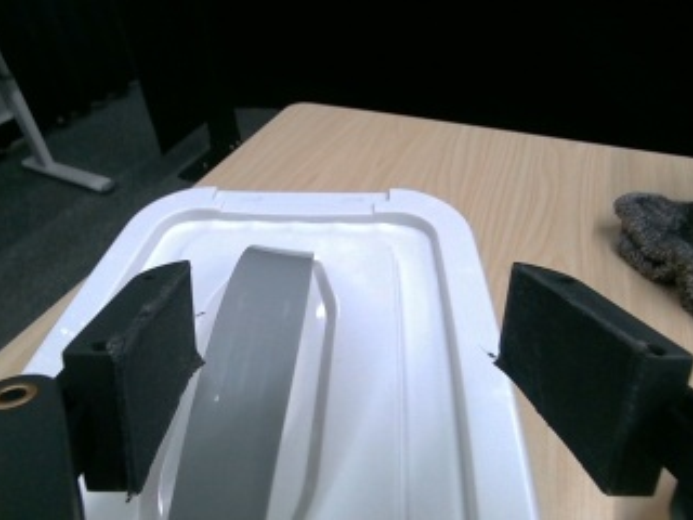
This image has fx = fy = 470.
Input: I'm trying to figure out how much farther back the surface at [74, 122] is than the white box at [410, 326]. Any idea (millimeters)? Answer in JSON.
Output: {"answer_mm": 2048}
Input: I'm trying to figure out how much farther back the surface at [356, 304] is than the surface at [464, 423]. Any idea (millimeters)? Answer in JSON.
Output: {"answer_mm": 42}
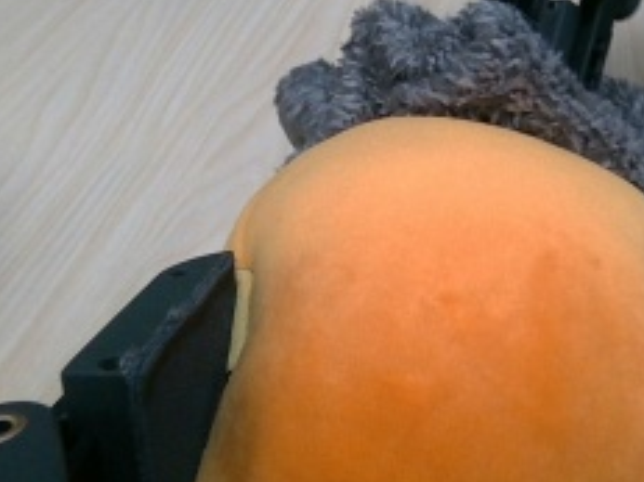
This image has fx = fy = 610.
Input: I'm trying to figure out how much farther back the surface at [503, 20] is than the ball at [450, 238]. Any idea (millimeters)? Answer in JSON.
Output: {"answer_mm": 56}
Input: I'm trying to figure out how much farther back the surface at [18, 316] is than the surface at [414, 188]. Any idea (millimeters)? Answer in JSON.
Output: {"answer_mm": 152}
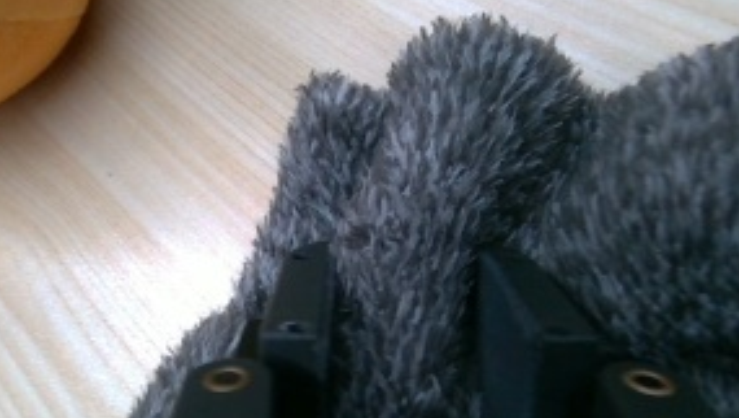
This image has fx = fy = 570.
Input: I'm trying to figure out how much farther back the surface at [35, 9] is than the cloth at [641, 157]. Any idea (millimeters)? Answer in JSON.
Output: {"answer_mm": 65}
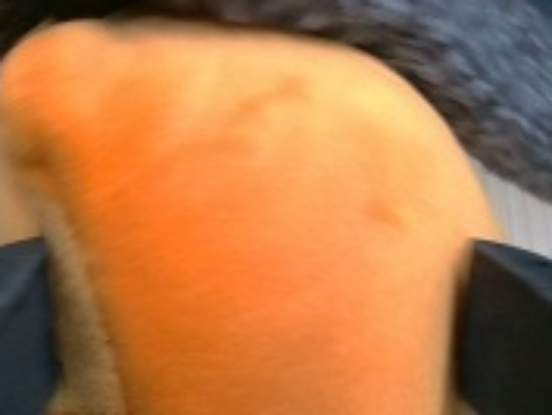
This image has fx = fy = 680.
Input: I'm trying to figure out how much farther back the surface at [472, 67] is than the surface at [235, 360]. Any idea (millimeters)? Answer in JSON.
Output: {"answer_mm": 55}
